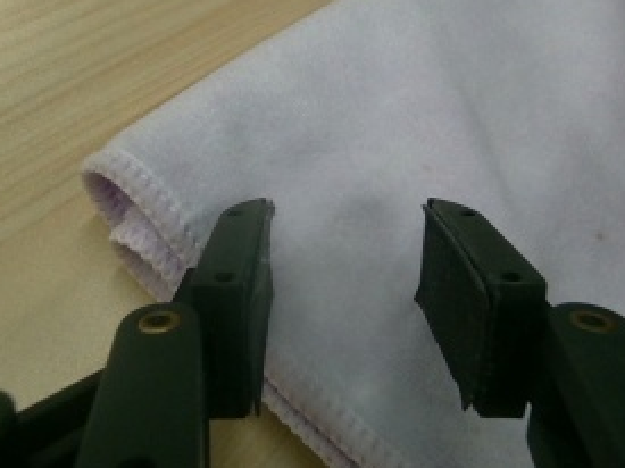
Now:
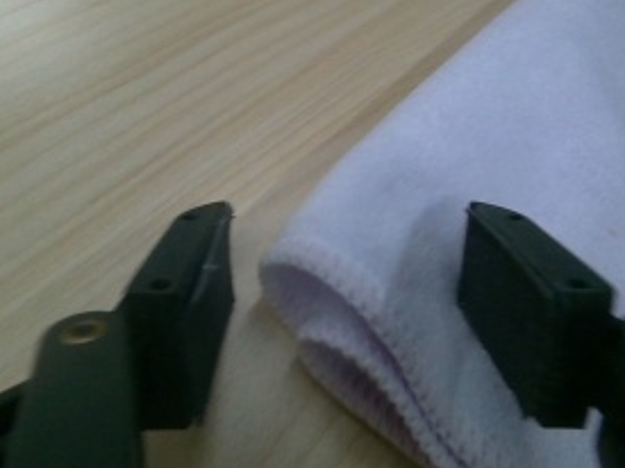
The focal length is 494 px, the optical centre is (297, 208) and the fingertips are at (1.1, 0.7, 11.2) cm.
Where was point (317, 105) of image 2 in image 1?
[191, 62]
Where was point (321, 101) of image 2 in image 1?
[196, 58]
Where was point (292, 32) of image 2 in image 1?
out of view
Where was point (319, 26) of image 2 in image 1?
out of view
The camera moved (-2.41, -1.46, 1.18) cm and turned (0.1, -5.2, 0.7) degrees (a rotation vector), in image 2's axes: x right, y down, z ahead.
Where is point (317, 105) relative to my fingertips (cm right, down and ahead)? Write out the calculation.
In image 1: (191, 62)
Lens distortion: small
With the camera's turn undone = (191, 62) rotated by (-0.1, 5.2, -0.7) degrees = (235, 66)
Parallax in x = 235 - 317 = -82 px
Pixels from centre = 235 - 297 = -62 px
Depth = (focal length * move right - pixels from centre * move ahead) / parallax = (494 * (-2.41) - (-62) * 1.18) / (-82) = (-1190.54 - (-73.16)) / (-82) = -1117.38 / (-82) = 13.6 cm
Right of the camera = (x - centre x) * depth / focal length = (317 - 297) * 13.6 / 494 = 0.6 cm
Down from the camera = (y - centre y) * depth / focal length = (105 - 208) * 13.6 / 494 = -2.8 cm
From the fingertips = (right, down, depth) - fingertips = (0.6, -2.8, 13.6) - (1.1, 0.7, 11.2) = (-0.5, -3.5, 2.4) cm
If I closed now, would that point be between the fingertips? no
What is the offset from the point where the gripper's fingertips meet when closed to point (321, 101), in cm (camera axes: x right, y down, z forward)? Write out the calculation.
In image 1: (196, 58)
Lens distortion: small
With the camera's turn undone = (196, 58) rotated by (-0.1, 5.2, -0.7) degrees = (240, 62)
Parallax in x = 240 - 321 = -81 px
Pixels from centre = 240 - 297 = -57 px
Depth = (focal length * move right - pixels from centre * move ahead) / parallax = (494 * (-2.41) - (-57) * 1.18) / (-81) = (-1190.54 - (-67.26)) / (-81) = -1123.28 / (-81) = 13.9 cm
Right of the camera = (x - centre x) * depth / focal length = (321 - 297) * 13.9 / 494 = 0.7 cm
Down from the camera = (y - centre y) * depth / focal length = (101 - 208) * 13.9 / 494 = -3.0 cm
From the fingertips = (right, down, depth) - fingertips = (0.7, -3.0, 13.9) - (1.1, 0.7, 11.2) = (-0.4, -3.7, 2.7) cm
If I closed now, would that point be between the fingertips? no
